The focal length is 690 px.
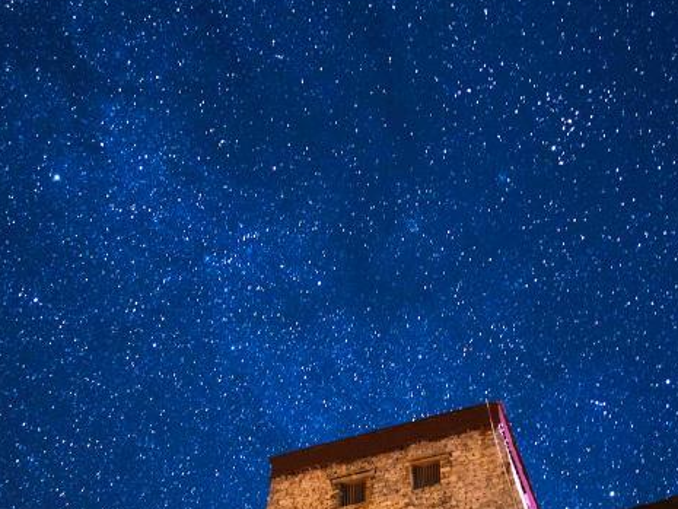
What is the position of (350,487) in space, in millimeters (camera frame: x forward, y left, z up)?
(19284, -342, -6846)

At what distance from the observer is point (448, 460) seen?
18.7 metres

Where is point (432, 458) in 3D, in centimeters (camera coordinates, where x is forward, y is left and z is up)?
(1892, -262, -586)

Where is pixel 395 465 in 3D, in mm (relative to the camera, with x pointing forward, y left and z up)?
(19118, -1620, -6139)

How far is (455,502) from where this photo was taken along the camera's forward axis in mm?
17632

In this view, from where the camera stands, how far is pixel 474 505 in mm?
17376

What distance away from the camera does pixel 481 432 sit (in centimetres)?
1898

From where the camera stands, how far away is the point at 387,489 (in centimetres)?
1868

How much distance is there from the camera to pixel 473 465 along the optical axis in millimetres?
18292

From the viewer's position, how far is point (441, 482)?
60.1ft

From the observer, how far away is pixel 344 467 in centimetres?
1978

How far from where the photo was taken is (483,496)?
17481 mm

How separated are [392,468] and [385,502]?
1.03 meters
